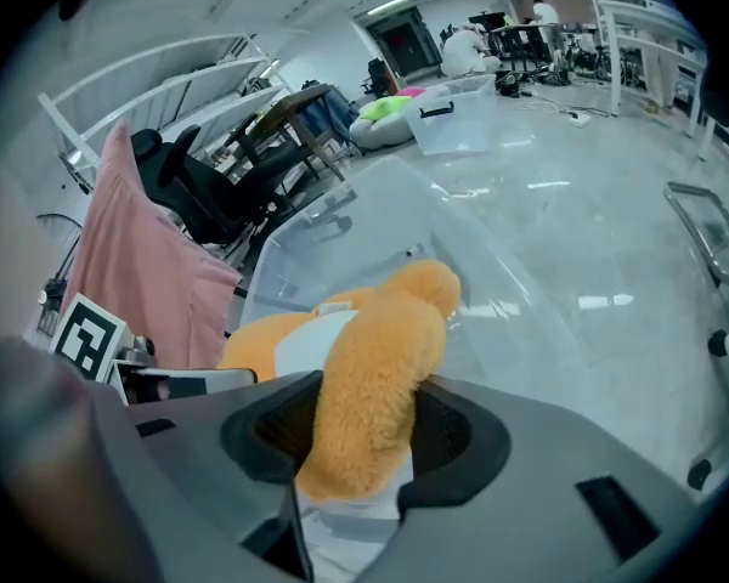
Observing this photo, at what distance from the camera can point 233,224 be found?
574mm

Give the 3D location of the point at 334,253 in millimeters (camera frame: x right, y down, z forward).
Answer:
(-97, -125, 584)

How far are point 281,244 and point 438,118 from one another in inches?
35.21

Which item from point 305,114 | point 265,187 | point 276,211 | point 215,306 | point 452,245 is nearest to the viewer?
point 452,245

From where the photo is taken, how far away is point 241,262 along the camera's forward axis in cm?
108.1

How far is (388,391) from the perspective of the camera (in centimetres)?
8.8

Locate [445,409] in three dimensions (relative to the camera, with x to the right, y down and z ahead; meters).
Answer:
(0.035, 0.052, 0.069)

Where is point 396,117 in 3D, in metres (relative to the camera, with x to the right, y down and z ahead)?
(0.208, -1.110, 0.876)

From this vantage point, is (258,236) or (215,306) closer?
(215,306)

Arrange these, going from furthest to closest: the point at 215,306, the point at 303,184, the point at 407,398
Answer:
the point at 303,184
the point at 215,306
the point at 407,398

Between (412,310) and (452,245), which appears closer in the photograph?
(412,310)

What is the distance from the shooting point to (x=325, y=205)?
1.507ft

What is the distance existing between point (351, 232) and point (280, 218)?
56.6 centimetres

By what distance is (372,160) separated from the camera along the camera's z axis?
3.876ft

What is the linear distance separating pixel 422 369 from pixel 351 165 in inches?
64.99

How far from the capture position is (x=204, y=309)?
35.0cm

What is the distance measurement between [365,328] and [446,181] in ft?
2.719

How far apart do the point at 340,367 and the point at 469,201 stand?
0.703 meters

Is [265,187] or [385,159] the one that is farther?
[265,187]

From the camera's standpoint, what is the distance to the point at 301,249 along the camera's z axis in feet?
1.781

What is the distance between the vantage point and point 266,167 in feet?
1.595

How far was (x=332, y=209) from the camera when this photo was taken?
0.470 metres

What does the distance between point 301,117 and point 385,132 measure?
822mm
